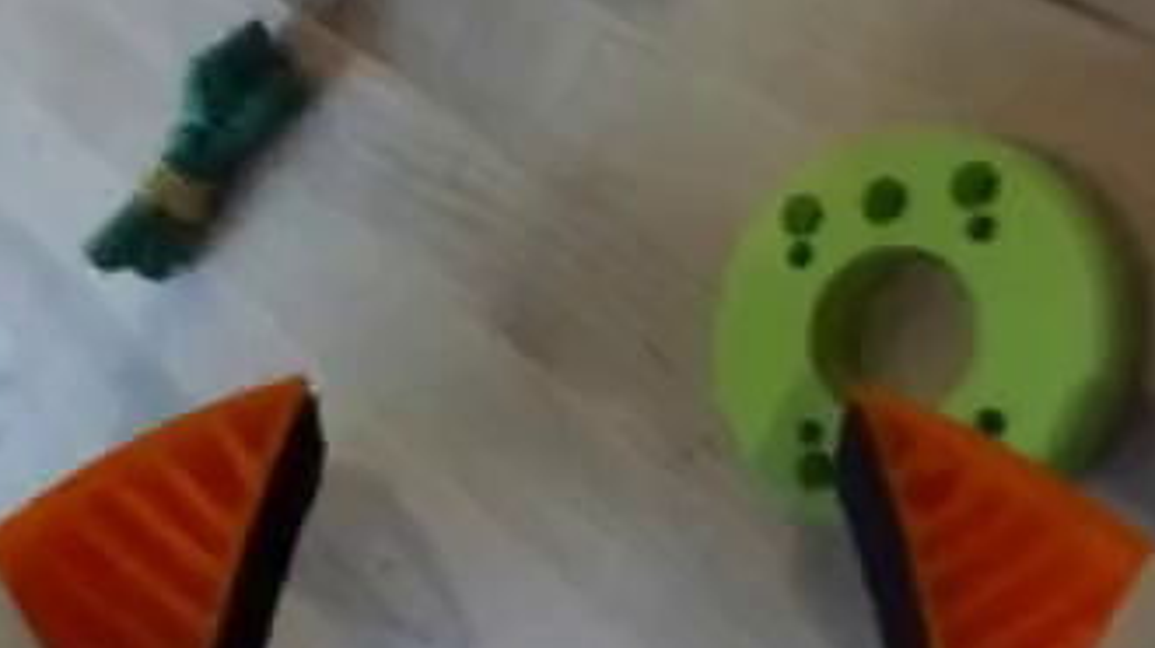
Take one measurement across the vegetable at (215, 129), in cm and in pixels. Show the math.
Actual size ≈ 10.0 cm
Endpoints: (113, 271), (282, 39)
Size in pixels = √((282 - 113)² + (271 - 39)²) = 287 px
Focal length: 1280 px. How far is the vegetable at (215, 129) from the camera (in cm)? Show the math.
Depth = focal length · actual size / size in pixels = 1280 · 10.0 / 287 = 44.6 cm
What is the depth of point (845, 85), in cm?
30.5
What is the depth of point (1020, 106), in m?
0.28
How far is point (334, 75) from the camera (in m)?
0.42
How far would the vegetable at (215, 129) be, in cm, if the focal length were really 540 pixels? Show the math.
Depth = focal length · actual size / size in pixels = 540 · 10.0 / 287 = 18.8 cm
